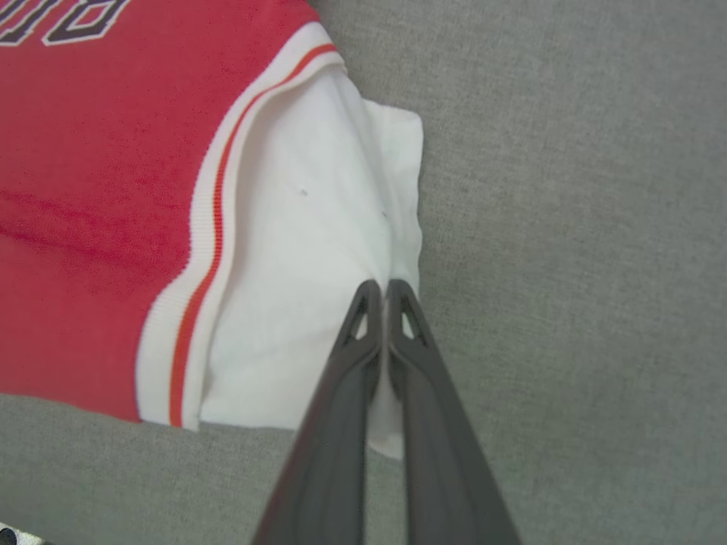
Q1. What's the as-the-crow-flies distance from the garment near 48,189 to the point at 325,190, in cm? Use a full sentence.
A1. The estimated distance from the point at 325,190 to the garment near 48,189 is 11.3 cm.

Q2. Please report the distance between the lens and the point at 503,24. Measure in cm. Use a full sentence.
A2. The range from the camera to the point at 503,24 is 16.6 cm.

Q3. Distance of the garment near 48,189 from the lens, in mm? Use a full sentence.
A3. The garment near 48,189 lies at roughly 146 mm from the camera.

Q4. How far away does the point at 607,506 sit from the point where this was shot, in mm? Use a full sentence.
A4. In this image, the depth of the point at 607,506 is roughly 156 mm.

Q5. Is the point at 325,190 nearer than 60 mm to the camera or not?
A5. no

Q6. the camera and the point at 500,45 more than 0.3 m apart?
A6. no

